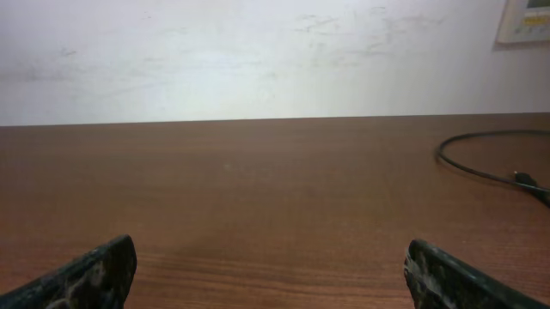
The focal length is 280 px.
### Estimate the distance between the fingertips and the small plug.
17.6 in

